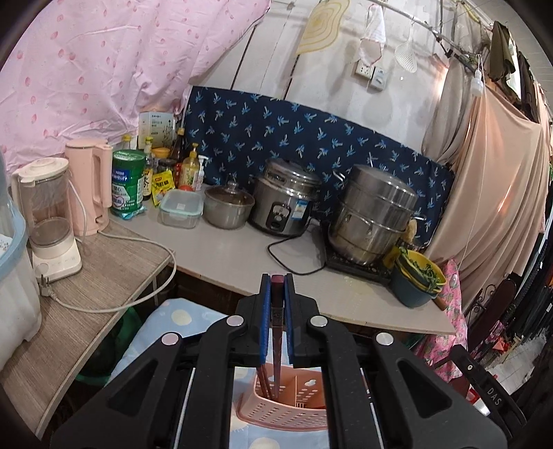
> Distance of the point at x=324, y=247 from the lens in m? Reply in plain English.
Measured from the camera, the point at x=324, y=247 is 0.859 m away.
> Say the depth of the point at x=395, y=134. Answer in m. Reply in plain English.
From the viewpoint of this photo, the point at x=395, y=134 is 0.946 m away.
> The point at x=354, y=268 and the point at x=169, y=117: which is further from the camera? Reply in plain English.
From the camera's viewpoint, the farther of the point at x=354, y=268 and the point at x=169, y=117 is the point at x=169, y=117.
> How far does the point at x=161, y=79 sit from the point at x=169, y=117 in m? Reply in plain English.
The distance from the point at x=169, y=117 to the point at x=161, y=79 is 0.243 m.
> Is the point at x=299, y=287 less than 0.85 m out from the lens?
yes
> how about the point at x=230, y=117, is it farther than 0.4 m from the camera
yes
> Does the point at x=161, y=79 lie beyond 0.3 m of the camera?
yes
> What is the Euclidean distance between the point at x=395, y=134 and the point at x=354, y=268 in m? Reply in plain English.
The Euclidean distance from the point at x=395, y=134 to the point at x=354, y=268 measures 0.774 m.
